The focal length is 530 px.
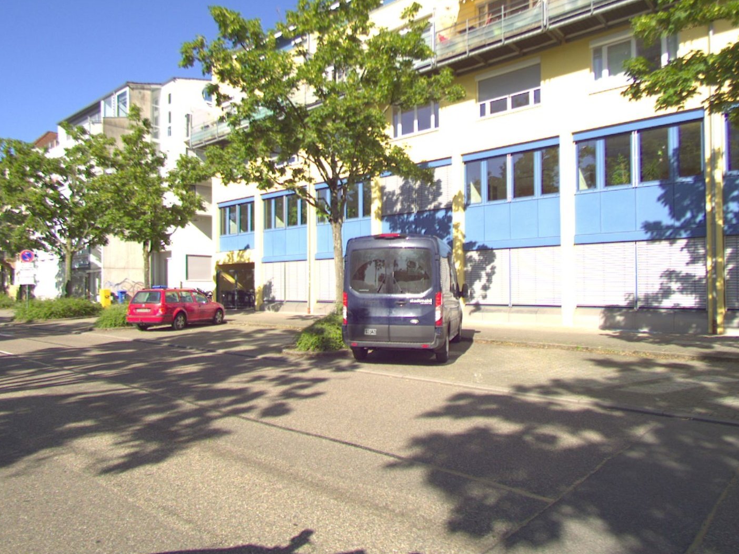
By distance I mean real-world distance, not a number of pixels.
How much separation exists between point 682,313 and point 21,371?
16.3 m

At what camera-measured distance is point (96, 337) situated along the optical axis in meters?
17.3

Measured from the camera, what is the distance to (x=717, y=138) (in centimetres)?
1433

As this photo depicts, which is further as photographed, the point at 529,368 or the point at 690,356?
the point at 690,356

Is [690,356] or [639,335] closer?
[690,356]

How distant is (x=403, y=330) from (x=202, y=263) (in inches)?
1483

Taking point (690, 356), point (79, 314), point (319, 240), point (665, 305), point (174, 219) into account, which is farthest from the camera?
point (79, 314)

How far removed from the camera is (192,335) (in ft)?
56.1

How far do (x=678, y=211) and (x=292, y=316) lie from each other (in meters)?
16.0

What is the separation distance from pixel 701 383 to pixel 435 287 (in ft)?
14.5

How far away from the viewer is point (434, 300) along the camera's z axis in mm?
9574

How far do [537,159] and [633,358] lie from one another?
8737mm

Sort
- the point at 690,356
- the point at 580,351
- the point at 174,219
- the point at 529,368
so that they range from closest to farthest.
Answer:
the point at 529,368, the point at 690,356, the point at 580,351, the point at 174,219

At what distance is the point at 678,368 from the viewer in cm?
975

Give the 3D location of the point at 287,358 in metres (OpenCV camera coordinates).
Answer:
(-1.80, 1.73, 11.49)

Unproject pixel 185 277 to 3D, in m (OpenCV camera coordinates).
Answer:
(-15.20, -0.02, 42.86)

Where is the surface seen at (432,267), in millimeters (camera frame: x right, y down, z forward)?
(1155, -177, 9664)

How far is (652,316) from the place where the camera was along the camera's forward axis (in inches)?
608

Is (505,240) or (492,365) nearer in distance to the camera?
(492,365)

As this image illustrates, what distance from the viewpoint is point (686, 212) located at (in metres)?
15.0

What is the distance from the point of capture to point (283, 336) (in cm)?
1639

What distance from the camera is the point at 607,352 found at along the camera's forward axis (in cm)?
1165

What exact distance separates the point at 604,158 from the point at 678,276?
4124 mm
